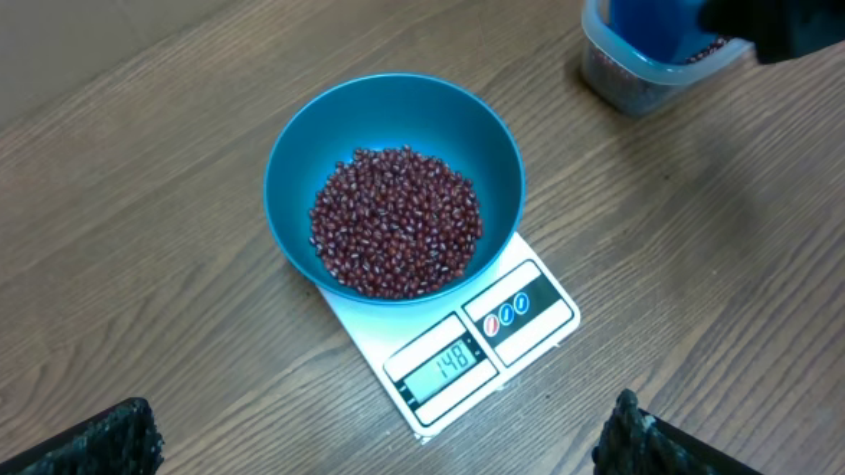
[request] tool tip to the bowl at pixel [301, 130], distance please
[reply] 10.6 inches.
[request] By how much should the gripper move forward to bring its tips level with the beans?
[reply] 9.7 inches.
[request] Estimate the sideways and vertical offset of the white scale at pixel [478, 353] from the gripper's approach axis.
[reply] 2.7 inches right, 5.5 inches down.
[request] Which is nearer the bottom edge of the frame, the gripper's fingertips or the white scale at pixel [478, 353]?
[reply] The gripper's fingertips.
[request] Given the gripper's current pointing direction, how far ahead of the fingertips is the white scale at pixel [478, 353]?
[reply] 8.1 inches.
